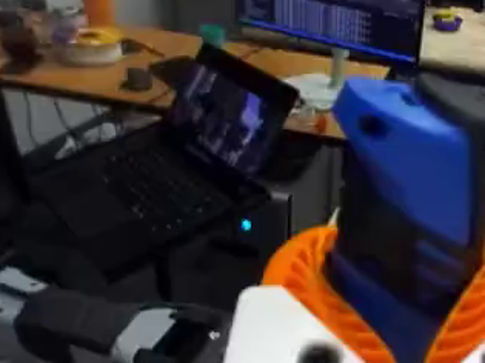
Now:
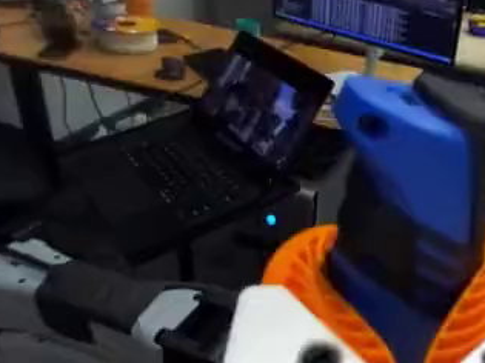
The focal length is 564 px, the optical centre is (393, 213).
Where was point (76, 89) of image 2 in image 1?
[40, 105]
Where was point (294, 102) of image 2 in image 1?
[261, 111]
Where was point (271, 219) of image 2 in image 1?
[247, 224]
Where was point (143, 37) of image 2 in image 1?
[107, 48]
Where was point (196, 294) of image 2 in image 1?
[172, 312]
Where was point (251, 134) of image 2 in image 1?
[221, 145]
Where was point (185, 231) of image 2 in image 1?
[159, 245]
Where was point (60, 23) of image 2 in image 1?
[20, 38]
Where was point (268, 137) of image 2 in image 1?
[237, 147]
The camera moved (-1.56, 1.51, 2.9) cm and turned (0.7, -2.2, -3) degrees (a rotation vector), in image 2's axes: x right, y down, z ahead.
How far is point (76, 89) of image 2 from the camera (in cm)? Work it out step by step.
Match in image 1: (40, 105)
Lens distortion: small
Corrected for the turn = (40, 105) rotated by (-0.7, 2.2, 3) degrees = (76, 97)
Shift in y = 97 - 89 = 8 px, too small to triangulate
Depth by eye: about 271.7 cm
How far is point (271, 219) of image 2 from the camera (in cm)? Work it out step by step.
Match in image 1: (247, 224)
Lens distortion: small
Corrected for the turn = (247, 224) rotated by (-0.7, 2.2, 3) degrees = (269, 224)
Shift in y = 224 - 219 = 5 px, too small to triangulate
Depth by eye: about 175.4 cm
